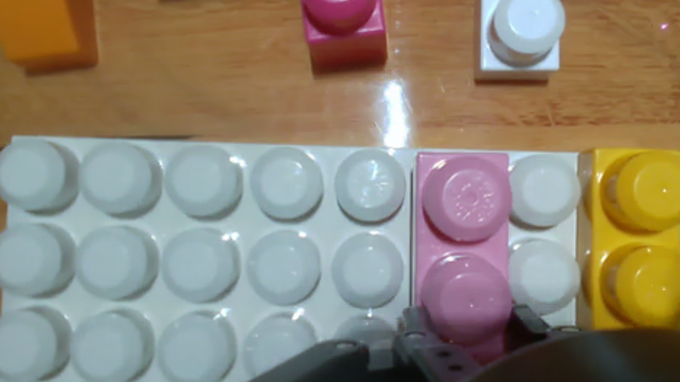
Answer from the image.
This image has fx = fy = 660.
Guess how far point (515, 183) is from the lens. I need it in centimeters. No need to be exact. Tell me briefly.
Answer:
The range from the camera to point (515, 183) is 24cm.
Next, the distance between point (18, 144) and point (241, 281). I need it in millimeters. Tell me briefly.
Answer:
From point (18, 144) to point (241, 281) it is 96mm.
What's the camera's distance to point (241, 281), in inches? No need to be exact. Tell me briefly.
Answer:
Along the camera's viewing axis, point (241, 281) is 10in out.
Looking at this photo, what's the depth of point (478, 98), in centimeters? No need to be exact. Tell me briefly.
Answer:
The distance from the camera to point (478, 98) is 28cm.
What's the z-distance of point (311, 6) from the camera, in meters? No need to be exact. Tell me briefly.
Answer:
In camera coordinates, point (311, 6) has a depth of 0.23m.
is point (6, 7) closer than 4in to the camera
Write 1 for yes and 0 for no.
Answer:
0
